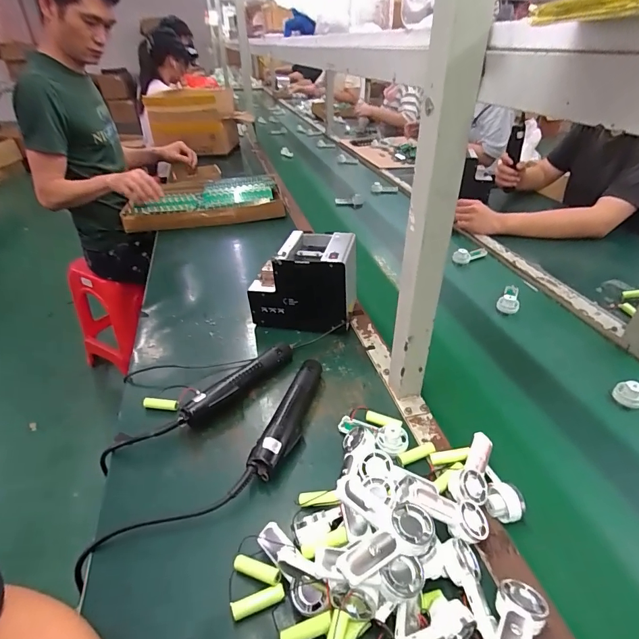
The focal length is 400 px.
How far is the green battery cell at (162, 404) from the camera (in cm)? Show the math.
Edge pixels: (142, 402), (178, 406)
Physical span parallel to the image plane ≈ 5.3 cm
Apparent span = √((178 - 142)² + (406 - 402)²) = 36 px
Distance = focal length × physical span / apparent span = 400 × 5.3 / 36 = 58.9 cm
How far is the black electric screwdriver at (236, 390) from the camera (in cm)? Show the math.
Edge pixels: (184, 421), (292, 349)
Physical span parallel to the image plane ≈ 20.0 cm
Apparent span = √((292 - 184)² + (421 - 349)²) = 130 px
Distance = focal length × physical span / apparent span = 400 × 20.0 / 130 = 61.5 cm
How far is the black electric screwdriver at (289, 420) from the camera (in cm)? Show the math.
Edge pixels: (321, 367), (257, 475)
Physical span parallel to the image plane ≈ 17.8 cm
Apparent span = √((321 - 257)² + (475 - 367)²) = 126 px
Distance = focal length × physical span / apparent span = 400 × 17.8 / 126 = 56.5 cm
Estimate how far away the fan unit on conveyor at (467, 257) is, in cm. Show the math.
Edge pixels: (451, 256), (486, 255)
Physical span parallel to the image plane ≈ 8.8 cm
Apparent span = √((486 - 451)² + (256 - 255)²) = 35 px
Distance = focal length × physical span / apparent span = 400 × 8.8 / 35 = 100.6 cm
